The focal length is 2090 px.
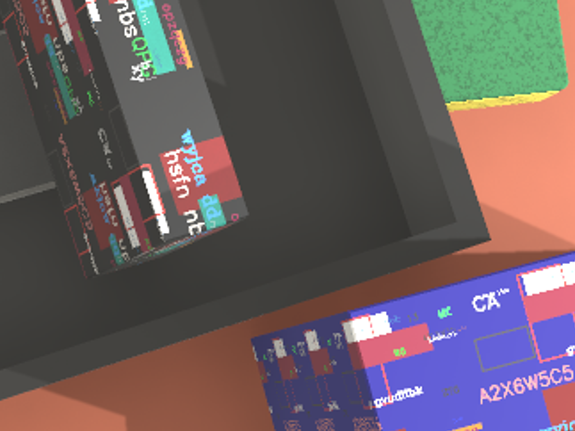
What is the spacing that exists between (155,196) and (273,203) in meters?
0.121

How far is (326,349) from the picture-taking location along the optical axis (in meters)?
0.734

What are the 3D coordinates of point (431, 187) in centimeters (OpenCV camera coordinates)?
(5.8, -1.1, 84.3)

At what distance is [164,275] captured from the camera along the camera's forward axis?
2.867ft

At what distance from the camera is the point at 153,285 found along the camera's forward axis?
873 mm

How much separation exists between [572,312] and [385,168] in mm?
209

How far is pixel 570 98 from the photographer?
91.6 centimetres

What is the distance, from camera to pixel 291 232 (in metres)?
0.885

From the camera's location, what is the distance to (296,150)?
0.889m

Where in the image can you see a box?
[104, 48]

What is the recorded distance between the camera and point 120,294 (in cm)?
87.0

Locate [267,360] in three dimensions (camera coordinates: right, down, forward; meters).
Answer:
(-0.008, 0.059, 0.852)

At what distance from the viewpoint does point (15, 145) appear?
860mm
